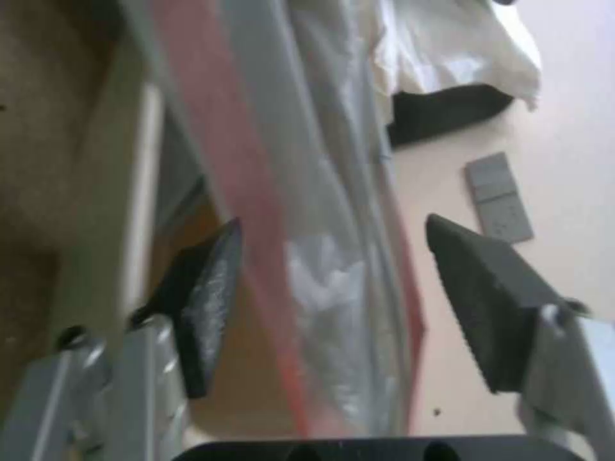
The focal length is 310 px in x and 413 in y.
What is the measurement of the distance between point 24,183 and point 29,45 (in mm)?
176

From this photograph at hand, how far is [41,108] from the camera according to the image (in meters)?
0.494

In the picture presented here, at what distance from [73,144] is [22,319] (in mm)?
233

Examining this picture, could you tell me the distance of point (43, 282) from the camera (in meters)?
0.455

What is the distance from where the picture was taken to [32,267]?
44.6cm

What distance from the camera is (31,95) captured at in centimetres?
48.3

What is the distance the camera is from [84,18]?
0.593 meters

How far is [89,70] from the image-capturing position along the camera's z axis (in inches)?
23.00

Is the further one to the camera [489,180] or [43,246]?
[489,180]

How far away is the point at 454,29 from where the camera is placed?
1.701 ft

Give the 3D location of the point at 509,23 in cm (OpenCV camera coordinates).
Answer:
(32.3, -24.7, 48.9)

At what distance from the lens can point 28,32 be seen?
495 mm

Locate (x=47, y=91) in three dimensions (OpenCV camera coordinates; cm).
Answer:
(-43.0, -17.0, 50.6)

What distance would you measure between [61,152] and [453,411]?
0.777 metres

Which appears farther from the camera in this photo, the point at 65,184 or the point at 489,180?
the point at 489,180

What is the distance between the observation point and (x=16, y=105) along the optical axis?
461mm

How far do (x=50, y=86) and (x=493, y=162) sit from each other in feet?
2.796

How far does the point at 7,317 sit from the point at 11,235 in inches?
3.37

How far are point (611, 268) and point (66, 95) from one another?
3.246 ft

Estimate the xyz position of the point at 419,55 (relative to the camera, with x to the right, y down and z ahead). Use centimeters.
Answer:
(20.1, -23.3, 54.9)
